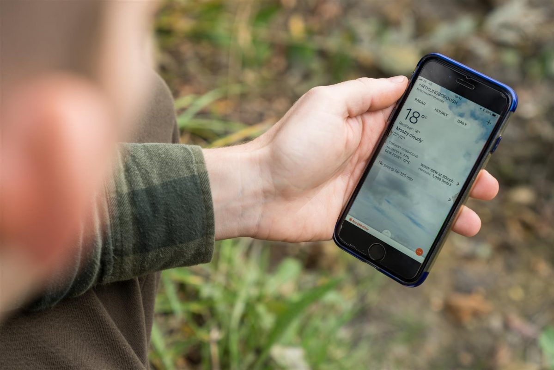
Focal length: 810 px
Q1. What is the distance between the camera and the smartphone? I need it in m.
A1. I'd estimate 0.507 meters.

Q2. camera to the blue phone case distance pls
I need it in m.
A2. 0.502 meters from the camera.

Q3. In terms of distance from the camera, does pixel column 235, row 185 exceed pixel column 6, row 28?
A3. yes

Q4. Give me the direct distance from the blue phone case at pixel column 465, row 194 to pixel column 6, row 28. I need it in m.
A4. It's about 0.334 meters.

Q5. Calculate the distance from the smartphone at pixel column 424, row 168 to pixel column 12, row 120. I need it in m.
A5. I get 0.314 meters.

Q6. Camera-to-pixel column 12, row 120 range? I need it in m.
A6. That's 0.244 meters.

Q7. What's the spatial distance between pixel column 265, row 151 and pixel column 235, row 185? I need it in m.
A7. Roughly 0.028 meters in a straight line.

Q8. Compute the depth of pixel column 265, row 151 in camera coordinates. I need it in m.
A8. The depth is 0.492 meters.

